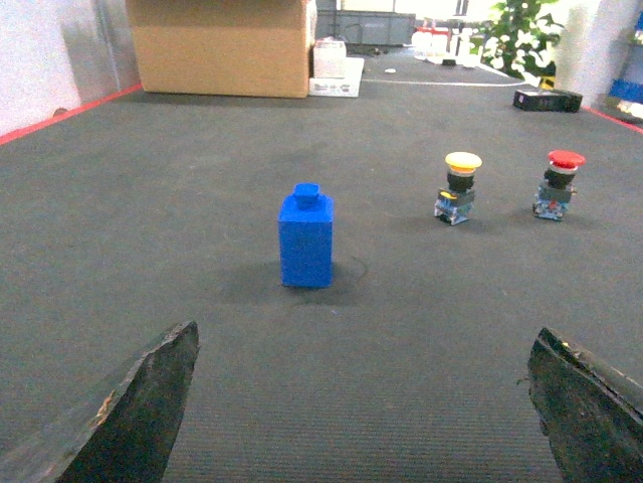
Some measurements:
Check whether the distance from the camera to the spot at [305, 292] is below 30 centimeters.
No
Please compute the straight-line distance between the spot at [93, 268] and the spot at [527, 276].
Around 434 millimeters
